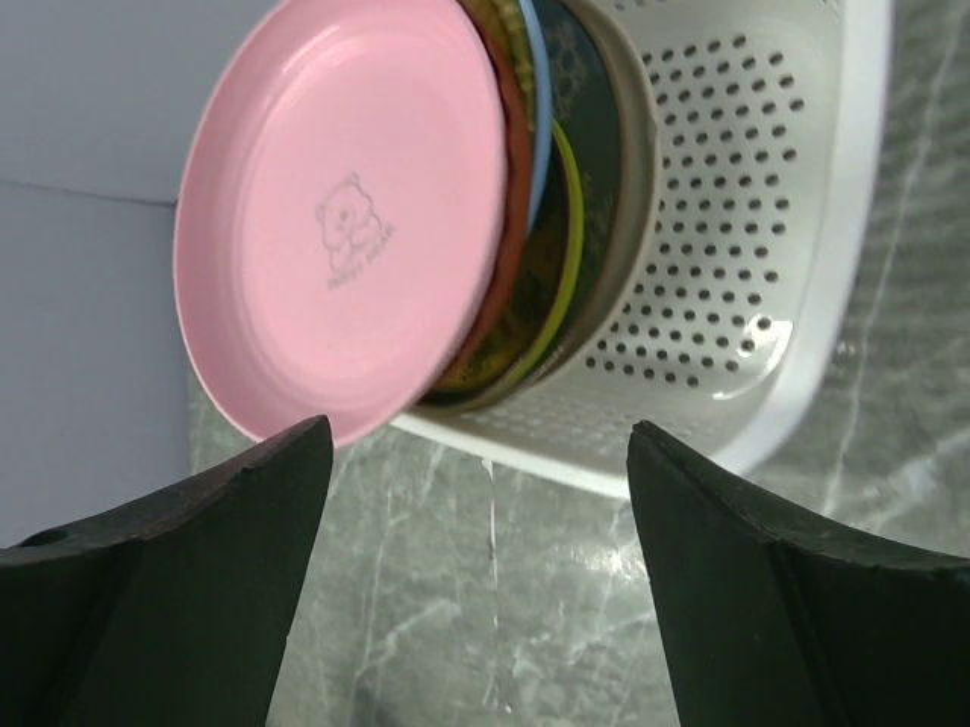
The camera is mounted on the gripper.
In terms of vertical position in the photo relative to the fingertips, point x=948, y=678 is further down.
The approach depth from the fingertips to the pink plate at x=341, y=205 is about 0.142 meters.
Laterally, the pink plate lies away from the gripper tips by 0.065 meters left.
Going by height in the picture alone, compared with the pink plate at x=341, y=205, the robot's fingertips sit lower.
